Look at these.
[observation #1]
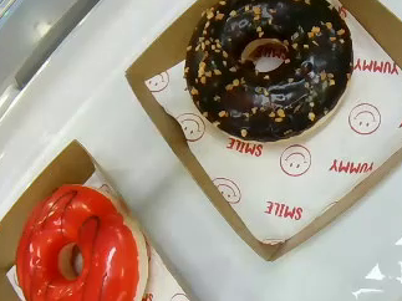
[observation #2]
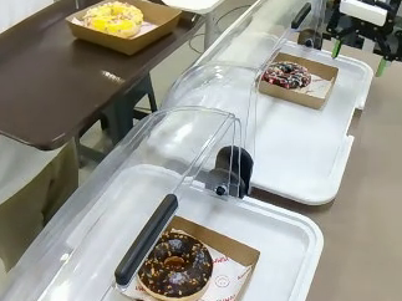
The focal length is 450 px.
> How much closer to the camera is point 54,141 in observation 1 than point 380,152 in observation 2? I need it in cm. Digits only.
42.7
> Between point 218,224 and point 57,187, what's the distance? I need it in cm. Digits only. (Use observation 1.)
10.2
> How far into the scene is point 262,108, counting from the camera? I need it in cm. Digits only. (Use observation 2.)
77.0
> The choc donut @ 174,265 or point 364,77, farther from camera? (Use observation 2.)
point 364,77
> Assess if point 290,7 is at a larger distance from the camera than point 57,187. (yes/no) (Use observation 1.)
No.
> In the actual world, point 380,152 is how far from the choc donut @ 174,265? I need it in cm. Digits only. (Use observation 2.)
39.9
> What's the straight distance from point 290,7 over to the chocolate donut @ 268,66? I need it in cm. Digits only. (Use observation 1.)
3.2
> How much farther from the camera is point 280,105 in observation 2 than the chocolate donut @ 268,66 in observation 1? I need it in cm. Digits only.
55.8
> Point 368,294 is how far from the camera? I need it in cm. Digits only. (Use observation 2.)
49.6
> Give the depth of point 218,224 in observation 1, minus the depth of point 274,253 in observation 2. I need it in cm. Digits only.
-32.0
